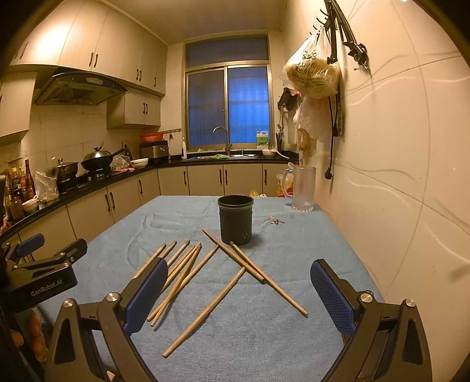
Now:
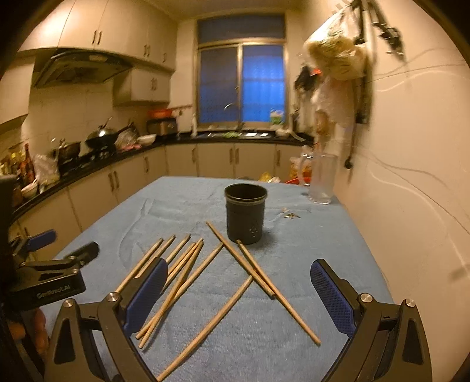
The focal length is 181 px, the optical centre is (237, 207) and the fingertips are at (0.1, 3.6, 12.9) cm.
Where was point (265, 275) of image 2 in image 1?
[256, 266]
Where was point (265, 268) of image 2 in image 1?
[255, 262]
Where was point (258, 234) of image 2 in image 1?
[247, 236]
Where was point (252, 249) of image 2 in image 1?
[243, 248]
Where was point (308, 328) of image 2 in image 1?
[296, 303]
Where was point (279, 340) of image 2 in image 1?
[271, 314]
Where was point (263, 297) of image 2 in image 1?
[255, 283]
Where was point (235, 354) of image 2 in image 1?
[234, 326]
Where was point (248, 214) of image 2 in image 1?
[238, 219]
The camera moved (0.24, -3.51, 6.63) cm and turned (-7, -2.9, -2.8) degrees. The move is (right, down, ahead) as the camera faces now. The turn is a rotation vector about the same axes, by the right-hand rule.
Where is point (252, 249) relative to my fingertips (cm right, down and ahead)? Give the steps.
Same point in image 1: (243, 248)
Lens distortion: small
Corrected for the turn = (243, 248) rotated by (7, 2.9, 2.8) degrees = (251, 226)
Shift in y = 226 - 249 = -23 px
Pixels from centre = 226 - 207 = 19 px
Depth = (focal length · move down - pixels from centre · move ahead) / shift = (181 · (-3.51) - 19 · 6.63) / (-23) = (-635.31 - 125.97) / (-23) = -761.28 / (-23) = 33.1 cm
Right of the camera = (x - centre x) · depth / focal length = (252 - 237) · 33.1 / 181 = 2.7 cm
Down from the camera = (y - centre y) · depth / focal length = (249 - 207) · 33.1 / 181 = 7.7 cm
From the fingertips = (right, down, depth) - fingertips = (2.7, 7.7, 33.1) - (0.1, 3.6, 12.9) = (2.6, 4.1, 20.2) cm
Between the fingers? no
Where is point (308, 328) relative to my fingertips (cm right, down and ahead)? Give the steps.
Same point in image 1: (296, 303)
Lens distortion: too large to triangulate
Estimated depth ≈ 18.1 cm
Right of the camera ≈ 9.1 cm
Down from the camera ≈ 15.6 cm
From the fingertips = (right, down, depth) - fingertips = (9.1, 15.6, 18.1) - (0.1, 3.6, 12.9) = (9.0, 12.0, 5.2) cm
Between the fingers? no
